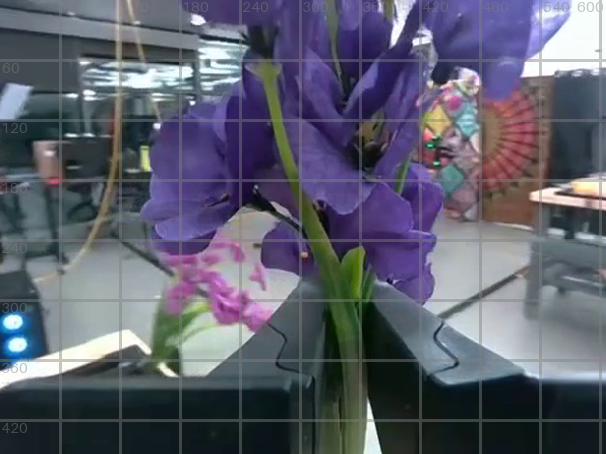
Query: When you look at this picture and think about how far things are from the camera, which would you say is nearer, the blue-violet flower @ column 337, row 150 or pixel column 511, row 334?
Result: The blue-violet flower @ column 337, row 150.
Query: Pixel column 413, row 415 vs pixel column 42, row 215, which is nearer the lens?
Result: Pixel column 413, row 415.
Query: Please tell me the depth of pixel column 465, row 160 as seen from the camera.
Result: ~4.71 metres.
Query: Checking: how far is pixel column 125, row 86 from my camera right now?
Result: ~4.69 metres.
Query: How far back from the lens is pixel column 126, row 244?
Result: ~4.31 metres.
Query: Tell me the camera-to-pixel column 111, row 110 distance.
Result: ~4.60 metres.
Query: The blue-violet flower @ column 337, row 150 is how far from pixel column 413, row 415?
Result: ~0.06 metres.
